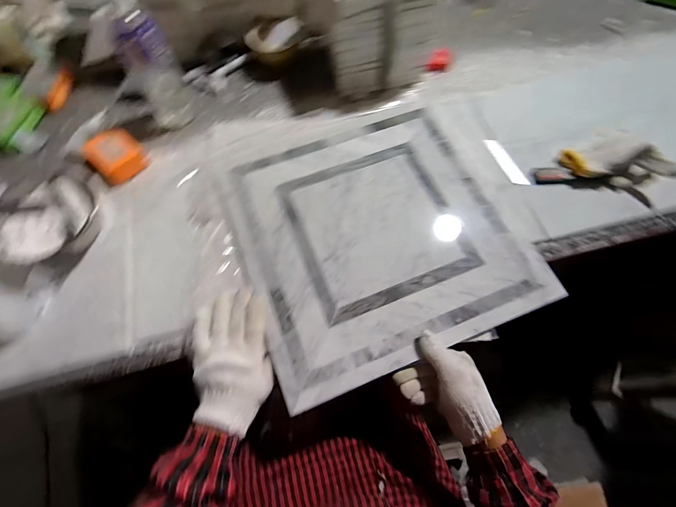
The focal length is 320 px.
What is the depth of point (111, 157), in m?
0.514
